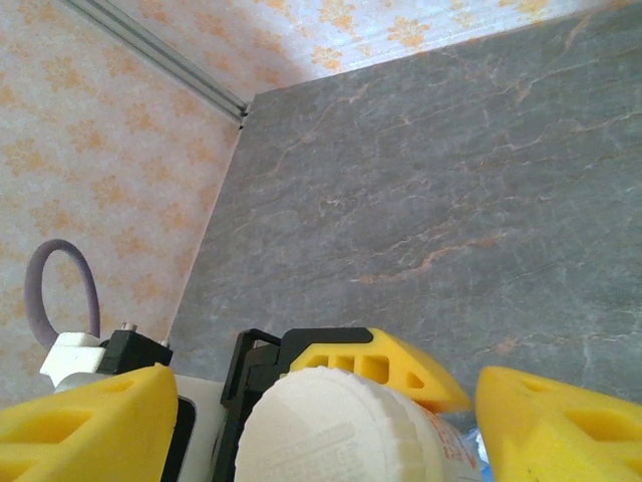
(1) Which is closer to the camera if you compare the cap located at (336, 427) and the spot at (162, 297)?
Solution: the cap located at (336, 427)
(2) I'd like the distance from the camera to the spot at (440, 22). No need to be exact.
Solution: 0.47m
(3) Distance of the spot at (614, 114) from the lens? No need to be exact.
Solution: 0.35m
